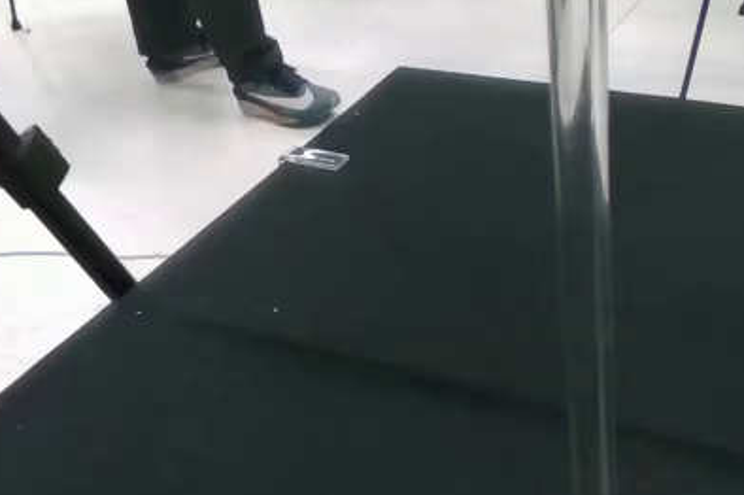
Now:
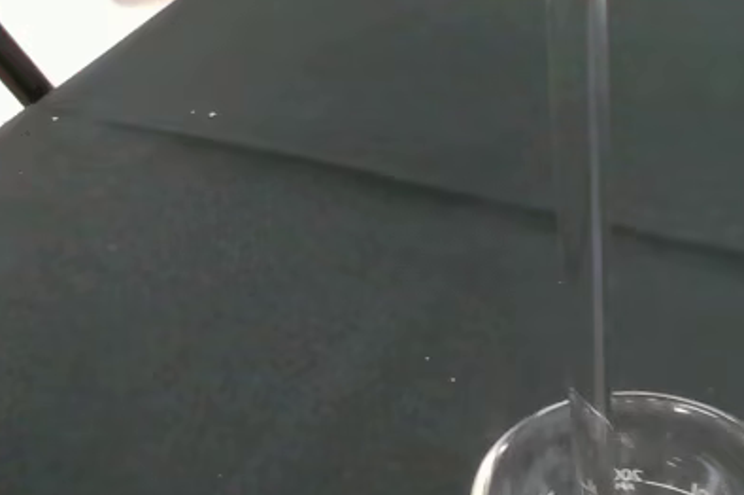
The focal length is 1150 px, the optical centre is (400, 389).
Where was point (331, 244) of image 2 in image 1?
[382, 438]
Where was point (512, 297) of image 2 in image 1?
[539, 490]
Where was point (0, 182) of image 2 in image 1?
[96, 377]
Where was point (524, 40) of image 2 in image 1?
[545, 246]
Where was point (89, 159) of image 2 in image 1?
[171, 356]
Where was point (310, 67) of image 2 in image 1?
[360, 269]
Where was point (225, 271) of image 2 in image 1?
[292, 462]
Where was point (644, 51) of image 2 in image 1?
[650, 259]
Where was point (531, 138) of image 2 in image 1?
[553, 340]
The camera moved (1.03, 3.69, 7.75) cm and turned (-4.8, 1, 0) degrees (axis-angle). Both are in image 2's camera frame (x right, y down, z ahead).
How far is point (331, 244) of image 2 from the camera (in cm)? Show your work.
Same point in image 1: (382, 438)
Lens distortion: small
With the camera's turn undone = (382, 438) rotated by (4.8, -1, 0) degrees = (362, 342)
Shift in y = 342 - 244 = 98 px
Pixels from centre = 342 - 389 = -47 px
Depth = (focal length * move down - pixels from centre * move ahead) / shift = (1150 * 3.69 - (-47) * 7.75) / 98 = (4243.5 - (-364.25)) / 98 = 4607.75 / 98 = 47.0 cm
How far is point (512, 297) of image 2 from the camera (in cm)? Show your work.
Same point in image 1: (539, 490)
Lens distortion: small
With the camera's turn undone = (539, 490) rotated by (4.8, -1, 0) degrees = (518, 393)
Shift in y = 393 - 297 = 96 px
Pixels from centre = 393 - 389 = 4 px
Depth = (focal length * move down - pixels from centre * move ahead) / shift = (1150 * 3.69 - 4 * 7.75) / 96 = (4243.5 - 31) / 96 = 4212.5 / 96 = 43.9 cm
